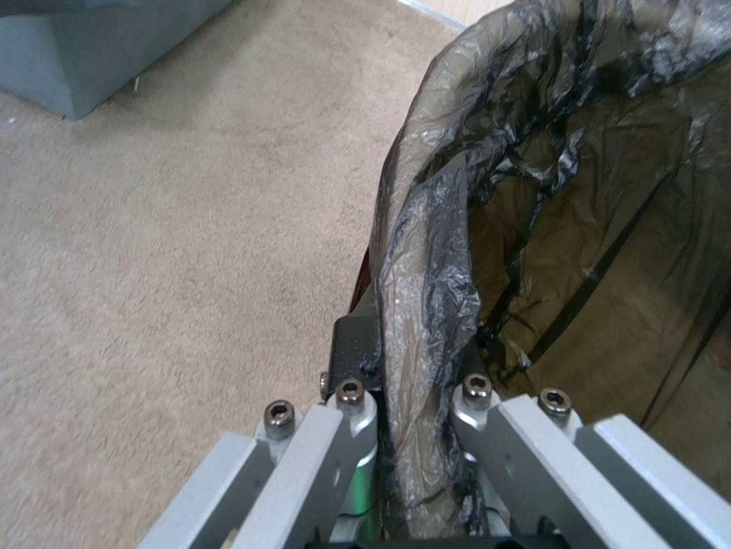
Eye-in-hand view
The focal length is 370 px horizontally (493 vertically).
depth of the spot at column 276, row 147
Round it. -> ~50 cm
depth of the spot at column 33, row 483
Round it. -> ~26 cm
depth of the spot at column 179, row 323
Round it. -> ~35 cm
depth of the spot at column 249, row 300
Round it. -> ~38 cm
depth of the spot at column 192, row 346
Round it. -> ~34 cm
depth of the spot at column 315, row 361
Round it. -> ~37 cm
